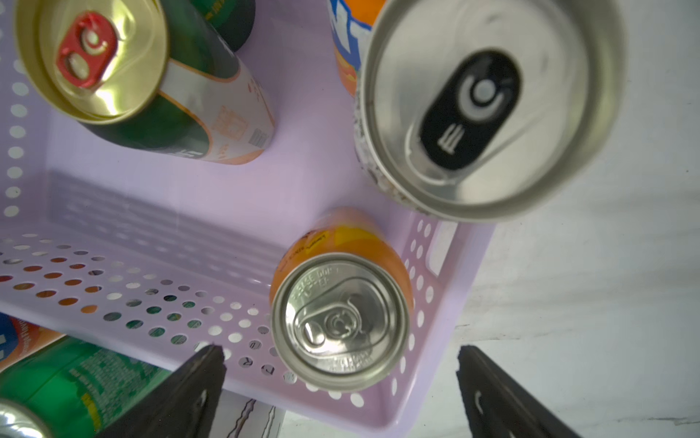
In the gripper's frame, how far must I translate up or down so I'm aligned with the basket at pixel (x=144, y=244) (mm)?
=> down 27 mm
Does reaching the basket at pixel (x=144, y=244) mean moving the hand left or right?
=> left
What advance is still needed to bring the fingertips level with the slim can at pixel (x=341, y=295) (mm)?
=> 10 mm
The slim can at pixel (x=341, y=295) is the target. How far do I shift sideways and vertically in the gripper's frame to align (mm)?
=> left 1 mm; up 21 mm
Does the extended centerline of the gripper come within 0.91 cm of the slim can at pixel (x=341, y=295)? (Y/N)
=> N
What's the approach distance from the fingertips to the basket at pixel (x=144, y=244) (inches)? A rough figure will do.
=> 5 in
